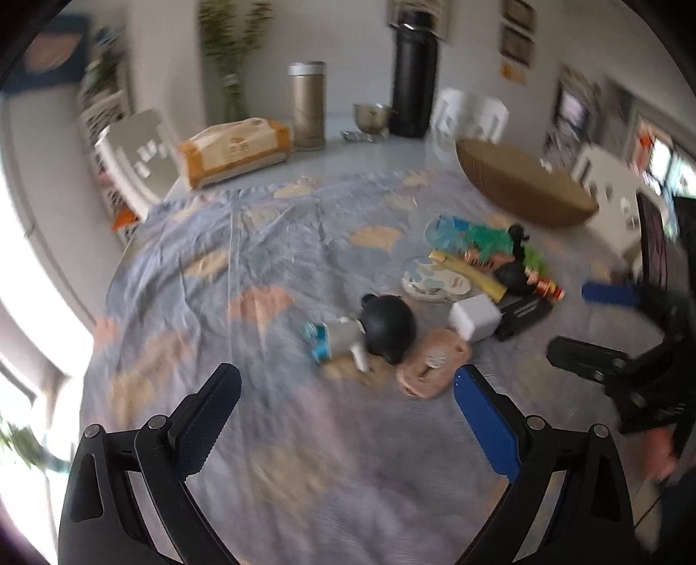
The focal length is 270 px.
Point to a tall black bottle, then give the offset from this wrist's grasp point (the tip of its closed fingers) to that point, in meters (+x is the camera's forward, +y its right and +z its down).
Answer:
(413, 74), offset (0.356, 0.172, -0.570)

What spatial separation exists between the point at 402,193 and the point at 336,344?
0.875 feet

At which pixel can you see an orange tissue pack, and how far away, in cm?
[235, 148], 36.6 cm

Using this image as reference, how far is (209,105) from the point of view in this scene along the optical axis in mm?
638

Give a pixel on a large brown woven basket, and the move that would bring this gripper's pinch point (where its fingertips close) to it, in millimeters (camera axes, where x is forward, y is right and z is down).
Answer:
[522,183], offset (117, 211, -162)

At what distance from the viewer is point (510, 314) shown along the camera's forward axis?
0.187 m

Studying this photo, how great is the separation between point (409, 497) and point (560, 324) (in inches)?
8.14

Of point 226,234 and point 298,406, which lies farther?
point 226,234

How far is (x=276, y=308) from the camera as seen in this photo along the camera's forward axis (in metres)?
0.199

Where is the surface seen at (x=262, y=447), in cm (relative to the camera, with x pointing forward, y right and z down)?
(12.7, -4.6, 8.8)

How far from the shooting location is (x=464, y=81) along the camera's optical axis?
34.83 inches

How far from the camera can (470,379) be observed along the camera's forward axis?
0.095 metres

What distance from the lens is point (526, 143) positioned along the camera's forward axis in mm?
1205

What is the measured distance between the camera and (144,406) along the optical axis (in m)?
0.132

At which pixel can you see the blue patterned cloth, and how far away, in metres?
[244, 270], 0.229 metres

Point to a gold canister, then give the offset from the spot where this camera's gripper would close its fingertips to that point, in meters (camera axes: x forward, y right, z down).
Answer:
[307, 104], offset (0.297, -0.073, -0.397)

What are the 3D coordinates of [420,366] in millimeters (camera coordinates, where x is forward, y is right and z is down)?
(160, 48, 48)

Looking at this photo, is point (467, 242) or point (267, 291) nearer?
point (267, 291)

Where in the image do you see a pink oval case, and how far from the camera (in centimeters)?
(431, 367), 15.9 centimeters

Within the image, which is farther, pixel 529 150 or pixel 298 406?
pixel 529 150

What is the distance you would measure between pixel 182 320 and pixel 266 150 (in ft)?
1.109

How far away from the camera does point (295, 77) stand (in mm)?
385

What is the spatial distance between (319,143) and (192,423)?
21.71 inches
